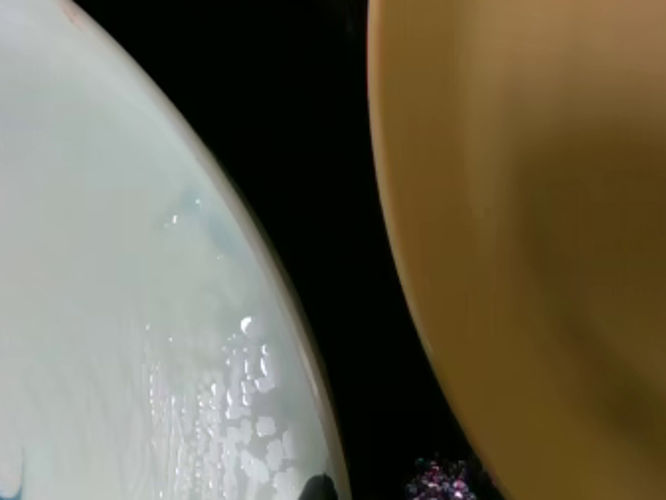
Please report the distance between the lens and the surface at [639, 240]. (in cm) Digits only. 7.8
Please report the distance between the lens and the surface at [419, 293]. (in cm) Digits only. 7.9
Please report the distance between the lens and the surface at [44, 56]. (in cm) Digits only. 10.7
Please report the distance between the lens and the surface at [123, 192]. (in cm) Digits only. 10.8
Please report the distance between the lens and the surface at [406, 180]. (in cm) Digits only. 7.8
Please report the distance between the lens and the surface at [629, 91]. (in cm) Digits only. 7.5
